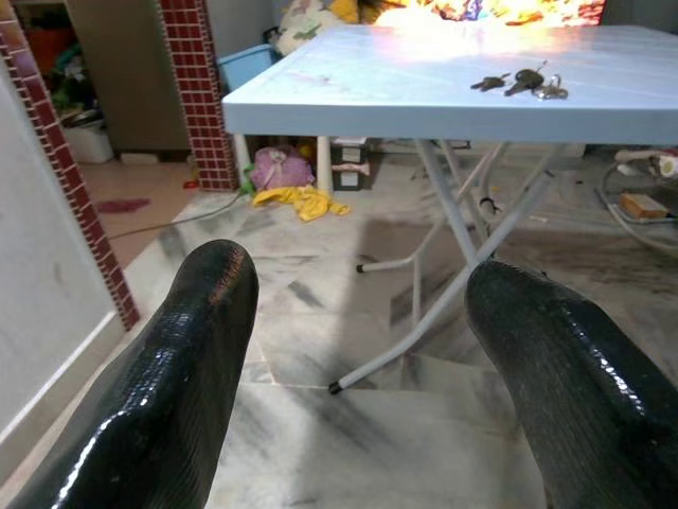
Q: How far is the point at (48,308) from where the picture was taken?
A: 100 centimetres
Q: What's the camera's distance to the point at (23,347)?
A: 94 centimetres
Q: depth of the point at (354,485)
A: 87 centimetres
